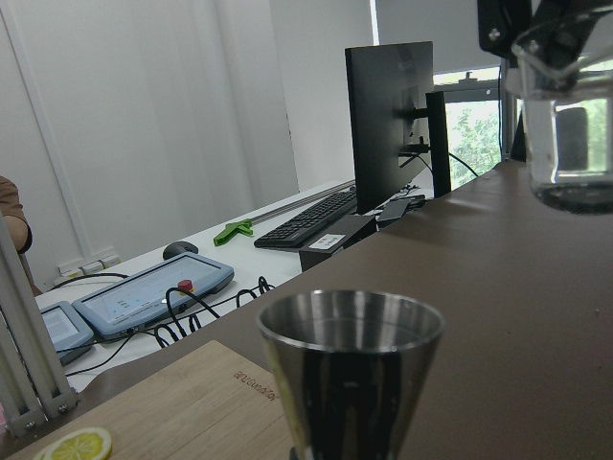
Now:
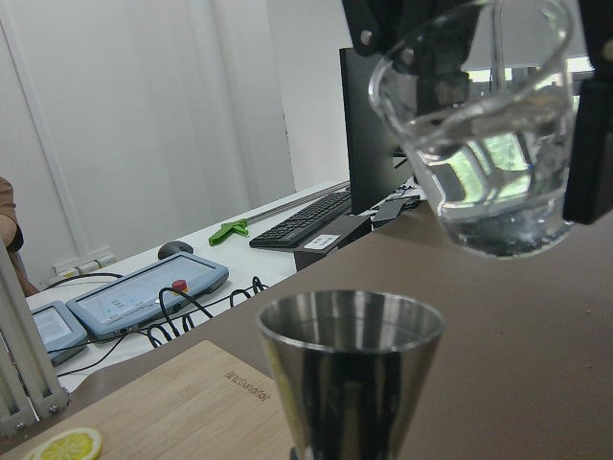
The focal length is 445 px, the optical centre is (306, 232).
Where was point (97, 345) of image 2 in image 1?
[103, 345]
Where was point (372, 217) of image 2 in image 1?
[376, 216]
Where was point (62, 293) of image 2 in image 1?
[68, 293]
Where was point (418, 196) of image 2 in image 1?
[422, 196]
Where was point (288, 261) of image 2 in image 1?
[294, 261]
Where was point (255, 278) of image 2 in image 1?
[261, 278]
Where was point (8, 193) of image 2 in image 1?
[14, 194]
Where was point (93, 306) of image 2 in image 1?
[99, 306]
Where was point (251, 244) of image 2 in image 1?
[256, 244]
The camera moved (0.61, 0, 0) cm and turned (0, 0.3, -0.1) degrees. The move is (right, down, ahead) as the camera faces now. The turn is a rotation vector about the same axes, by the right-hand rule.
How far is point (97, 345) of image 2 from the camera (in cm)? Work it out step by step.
Same point in image 1: (103, 345)
Lens distortion: small
Without the rotation = (103, 345) rotated by (0, -0.3, 0.1) degrees = (100, 345)
Shift in x = 100 − 97 = 3 px, too small to triangulate
Estimated depth ≈ 81.0 cm
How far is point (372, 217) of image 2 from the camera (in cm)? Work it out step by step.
Same point in image 1: (376, 216)
Lens distortion: small
Without the rotation = (376, 216) rotated by (0, -0.3, 0.1) degrees = (374, 216)
Shift in x = 374 − 372 = 2 px, too small to triangulate
Estimated depth ≈ 113.4 cm
